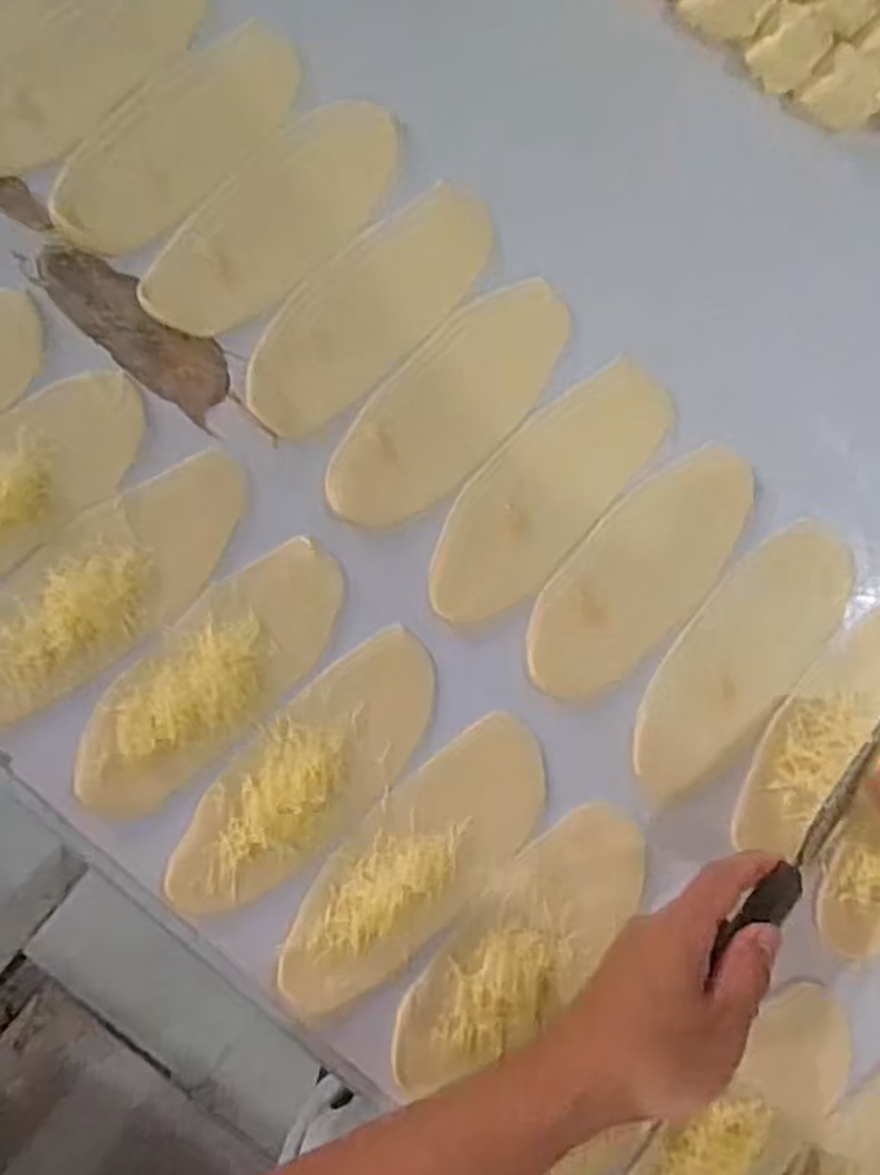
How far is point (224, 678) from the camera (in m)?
0.48
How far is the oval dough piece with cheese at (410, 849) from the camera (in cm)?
48.5
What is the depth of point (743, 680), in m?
0.52
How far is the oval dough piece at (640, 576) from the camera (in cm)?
52.5
